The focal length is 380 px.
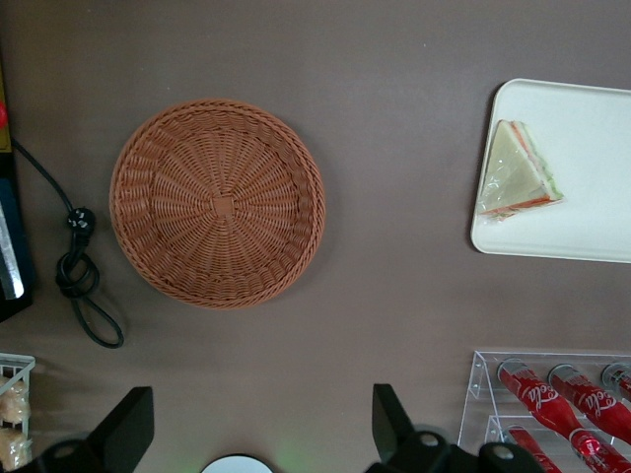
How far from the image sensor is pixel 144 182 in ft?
1.786

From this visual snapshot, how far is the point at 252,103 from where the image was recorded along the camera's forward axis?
0.552 meters

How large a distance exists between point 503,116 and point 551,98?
0.079m

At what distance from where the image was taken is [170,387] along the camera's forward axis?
0.636 meters

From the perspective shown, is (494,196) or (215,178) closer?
(215,178)

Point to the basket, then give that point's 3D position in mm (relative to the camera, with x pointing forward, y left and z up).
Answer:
(218, 201), at (569, 149, 60)

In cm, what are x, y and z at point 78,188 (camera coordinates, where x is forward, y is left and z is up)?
(56.1, 35.4, 7.8)

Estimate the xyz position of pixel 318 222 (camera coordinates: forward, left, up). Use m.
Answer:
(0.547, -0.001, 0.027)

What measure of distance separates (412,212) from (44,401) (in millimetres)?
674

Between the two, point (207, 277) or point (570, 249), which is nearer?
point (207, 277)

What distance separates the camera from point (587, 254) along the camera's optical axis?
63.5 cm

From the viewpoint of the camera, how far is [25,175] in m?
0.552

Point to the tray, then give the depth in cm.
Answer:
(592,212), 62.0 cm

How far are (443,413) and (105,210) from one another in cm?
65.8

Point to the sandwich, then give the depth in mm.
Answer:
(518, 171), 596 mm

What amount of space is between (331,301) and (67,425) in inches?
19.32

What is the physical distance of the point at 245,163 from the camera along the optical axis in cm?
56.0

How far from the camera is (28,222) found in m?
0.566

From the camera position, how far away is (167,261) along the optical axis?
0.564 meters
